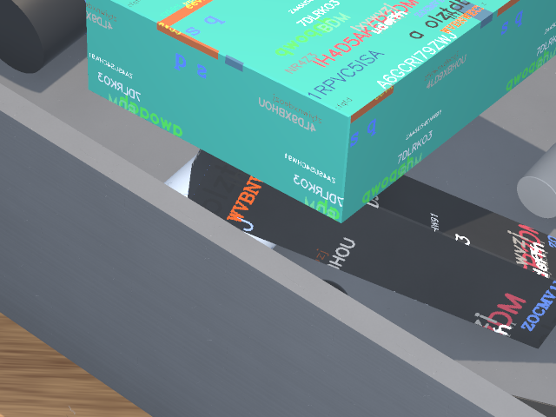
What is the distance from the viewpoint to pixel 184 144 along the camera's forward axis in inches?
39.66

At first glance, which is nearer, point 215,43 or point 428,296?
point 215,43

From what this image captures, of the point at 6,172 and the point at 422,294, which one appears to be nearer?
the point at 6,172

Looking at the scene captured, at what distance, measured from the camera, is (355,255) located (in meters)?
0.87

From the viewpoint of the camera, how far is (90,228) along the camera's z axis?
2.630 feet

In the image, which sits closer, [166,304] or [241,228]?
[166,304]

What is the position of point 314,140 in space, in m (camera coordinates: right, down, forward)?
(0.017, -0.031, 0.771)

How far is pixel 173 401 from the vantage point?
85.6cm

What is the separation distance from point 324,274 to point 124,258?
0.17 metres

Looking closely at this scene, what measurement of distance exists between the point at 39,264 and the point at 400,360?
237mm

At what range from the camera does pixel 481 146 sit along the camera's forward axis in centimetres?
100.9

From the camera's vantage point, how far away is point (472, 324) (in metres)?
0.92

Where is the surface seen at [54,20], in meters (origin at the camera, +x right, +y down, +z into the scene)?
(-0.132, -0.111, 1.013)

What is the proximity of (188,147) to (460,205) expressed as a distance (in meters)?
0.19

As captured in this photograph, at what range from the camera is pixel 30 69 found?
3.397 feet

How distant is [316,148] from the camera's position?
2.536ft

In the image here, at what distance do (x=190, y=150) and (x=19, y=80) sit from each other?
4.74 inches
